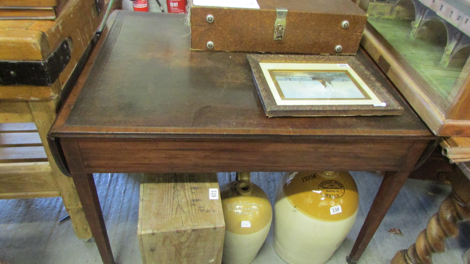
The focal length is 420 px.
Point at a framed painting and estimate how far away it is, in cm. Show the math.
Location: (318, 87)
Edge pixels: (254, 77), (399, 104)
Span in the image = √((399 - 254)² + (104 - 77)²) = 147 px
Real span ≈ 33.0 cm
Depth = focal length × real span / span in the image = 420 × 33.0 / 147 = 94.3 cm
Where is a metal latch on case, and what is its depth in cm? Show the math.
Location: (280, 23)
Edge pixels: (277, 40), (282, 7)
Span in the image = √((282 - 277)² + (40 - 7)²) = 33 px
Real span ≈ 8.1 cm
Depth = focal length × real span / span in the image = 420 × 8.1 / 33 = 103.1 cm
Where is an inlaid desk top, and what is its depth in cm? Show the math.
Location: (195, 91)
Edge pixels: (88, 80), (426, 127)
Span in the image = √((426 - 88)² + (127 - 80)²) = 341 px
Real span ≈ 72.8 cm
Depth = focal length × real span / span in the image = 420 × 72.8 / 341 = 89.7 cm
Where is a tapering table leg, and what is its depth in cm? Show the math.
Location: (378, 211)
Edge pixels: (349, 263), (399, 172)
Span in the image = √((399 - 349)² + (263 - 172)²) = 104 px
Real span ≈ 26.2 cm
Depth = focal length × real span / span in the image = 420 × 26.2 / 104 = 105.8 cm
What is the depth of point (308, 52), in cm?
110.1
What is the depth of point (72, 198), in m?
1.092
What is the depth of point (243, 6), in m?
1.016
